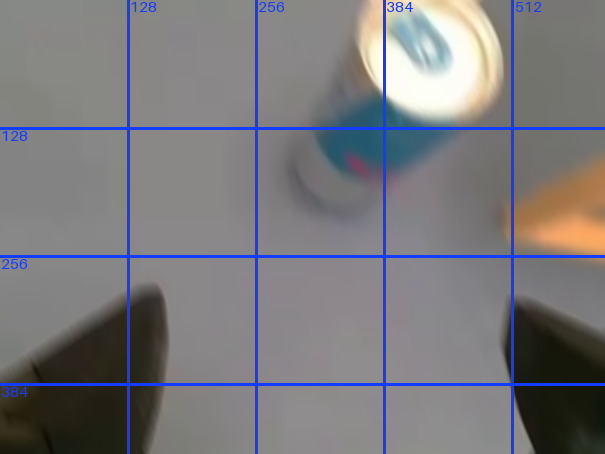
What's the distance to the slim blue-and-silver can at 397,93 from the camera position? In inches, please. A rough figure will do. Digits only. 8
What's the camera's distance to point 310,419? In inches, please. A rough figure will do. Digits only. 11
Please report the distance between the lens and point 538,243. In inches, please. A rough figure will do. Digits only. 13
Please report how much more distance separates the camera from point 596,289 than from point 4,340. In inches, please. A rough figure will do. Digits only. 3
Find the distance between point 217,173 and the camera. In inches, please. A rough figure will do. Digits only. 12
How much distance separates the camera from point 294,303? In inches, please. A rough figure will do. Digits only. 12
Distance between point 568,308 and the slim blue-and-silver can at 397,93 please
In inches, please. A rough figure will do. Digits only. 8
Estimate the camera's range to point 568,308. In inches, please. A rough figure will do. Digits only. 13
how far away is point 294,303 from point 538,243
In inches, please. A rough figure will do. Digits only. 6
